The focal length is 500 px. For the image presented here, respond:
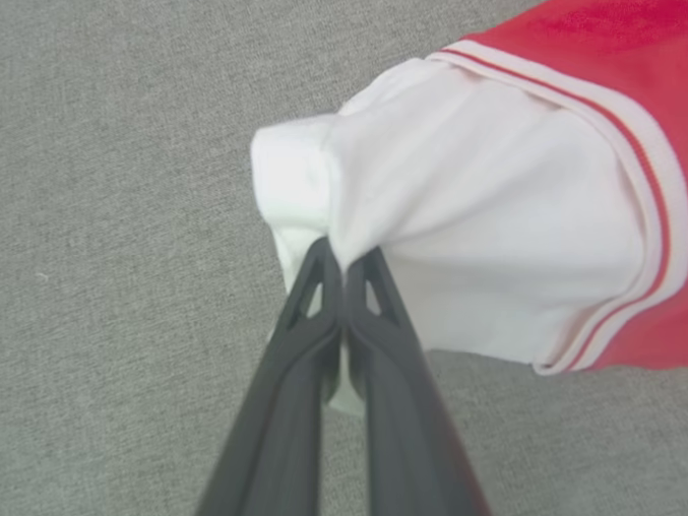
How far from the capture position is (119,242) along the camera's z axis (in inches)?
8.09

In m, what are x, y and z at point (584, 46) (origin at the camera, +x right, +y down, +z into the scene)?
(0.072, -0.063, 0.140)

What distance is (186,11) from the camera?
230mm

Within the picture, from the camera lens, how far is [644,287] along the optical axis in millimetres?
124

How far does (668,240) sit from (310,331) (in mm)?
98

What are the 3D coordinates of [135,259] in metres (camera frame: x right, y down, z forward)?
(-0.084, 0.000, 0.202)

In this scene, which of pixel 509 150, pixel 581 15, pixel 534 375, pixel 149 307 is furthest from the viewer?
pixel 149 307

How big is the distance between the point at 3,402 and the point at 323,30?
0.660ft

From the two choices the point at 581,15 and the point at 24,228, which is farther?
the point at 24,228

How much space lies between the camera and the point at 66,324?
0.20 meters

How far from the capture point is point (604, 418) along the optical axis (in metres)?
0.17

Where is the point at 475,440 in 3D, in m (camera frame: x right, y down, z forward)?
(0.044, 0.062, 0.171)

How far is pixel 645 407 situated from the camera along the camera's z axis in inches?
6.49

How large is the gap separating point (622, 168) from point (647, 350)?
0.236 feet

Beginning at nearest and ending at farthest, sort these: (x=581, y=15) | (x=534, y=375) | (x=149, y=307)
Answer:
(x=581, y=15) < (x=534, y=375) < (x=149, y=307)

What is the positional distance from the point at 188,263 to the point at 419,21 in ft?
0.46

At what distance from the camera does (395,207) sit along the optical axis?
0.340 feet

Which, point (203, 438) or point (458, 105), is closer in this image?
point (458, 105)

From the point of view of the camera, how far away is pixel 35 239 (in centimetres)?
21.3

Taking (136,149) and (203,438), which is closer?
(203,438)

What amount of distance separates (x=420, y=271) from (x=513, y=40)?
0.08 metres

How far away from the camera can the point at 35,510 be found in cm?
18.9

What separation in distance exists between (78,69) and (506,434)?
24.5 cm
